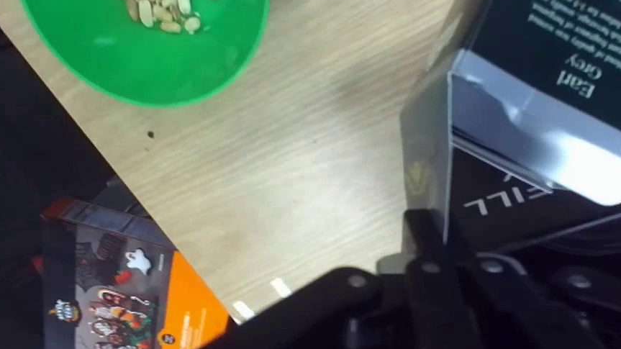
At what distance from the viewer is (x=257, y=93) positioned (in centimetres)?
40.8

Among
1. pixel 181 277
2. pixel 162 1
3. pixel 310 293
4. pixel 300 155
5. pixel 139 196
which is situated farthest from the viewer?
pixel 181 277

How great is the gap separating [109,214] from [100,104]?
29.3 cm

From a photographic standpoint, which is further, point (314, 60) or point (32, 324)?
point (32, 324)

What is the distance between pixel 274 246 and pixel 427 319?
37.8 centimetres

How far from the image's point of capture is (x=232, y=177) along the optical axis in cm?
44.5

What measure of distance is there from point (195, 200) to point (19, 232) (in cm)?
123.5

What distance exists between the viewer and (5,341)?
167.7cm

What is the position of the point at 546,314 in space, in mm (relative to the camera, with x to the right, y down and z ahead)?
(45, 27, 99)

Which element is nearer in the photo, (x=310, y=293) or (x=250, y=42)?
(x=310, y=293)

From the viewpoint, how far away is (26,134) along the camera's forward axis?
4.367 ft

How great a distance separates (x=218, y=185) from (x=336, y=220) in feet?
0.341

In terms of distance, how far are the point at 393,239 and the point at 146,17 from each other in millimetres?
259

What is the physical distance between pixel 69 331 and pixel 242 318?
0.371 meters

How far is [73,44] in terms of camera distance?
343mm

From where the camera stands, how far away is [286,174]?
436 mm

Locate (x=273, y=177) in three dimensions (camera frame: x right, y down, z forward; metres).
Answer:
(-0.030, 0.002, 0.439)

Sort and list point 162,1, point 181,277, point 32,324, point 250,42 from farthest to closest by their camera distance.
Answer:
point 32,324, point 181,277, point 162,1, point 250,42

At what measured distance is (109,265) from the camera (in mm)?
687

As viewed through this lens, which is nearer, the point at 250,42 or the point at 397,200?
the point at 250,42

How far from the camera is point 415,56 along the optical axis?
375 millimetres

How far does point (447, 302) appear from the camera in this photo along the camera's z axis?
0.104 m

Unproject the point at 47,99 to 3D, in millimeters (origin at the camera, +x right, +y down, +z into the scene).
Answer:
(-617, -176, 1282)
